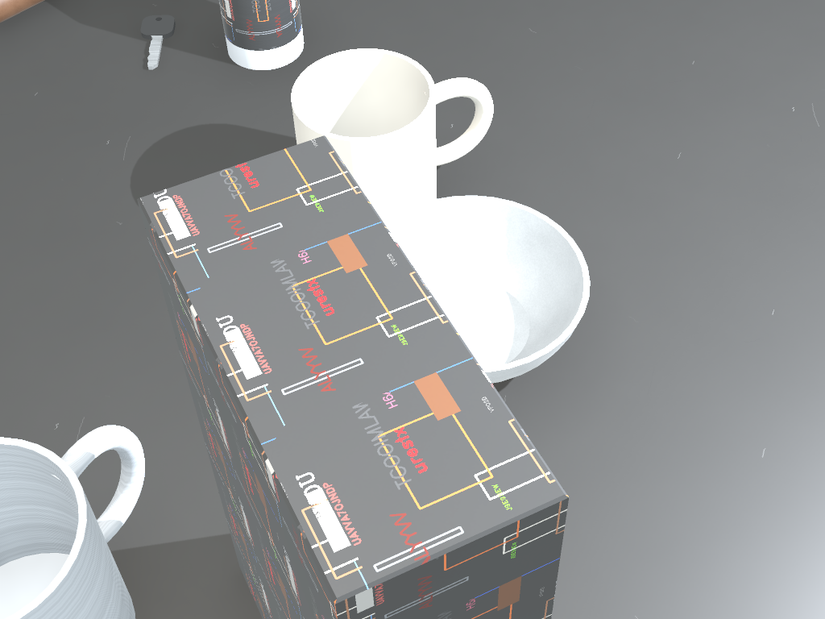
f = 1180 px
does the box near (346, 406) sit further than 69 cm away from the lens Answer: nope
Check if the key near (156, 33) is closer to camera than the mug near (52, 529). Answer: nope
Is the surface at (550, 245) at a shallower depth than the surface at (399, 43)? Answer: yep
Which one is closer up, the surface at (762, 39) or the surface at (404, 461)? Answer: the surface at (404, 461)
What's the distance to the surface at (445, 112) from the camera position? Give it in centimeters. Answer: approx. 70.8 cm
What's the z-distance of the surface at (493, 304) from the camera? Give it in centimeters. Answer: approx. 60.4 cm
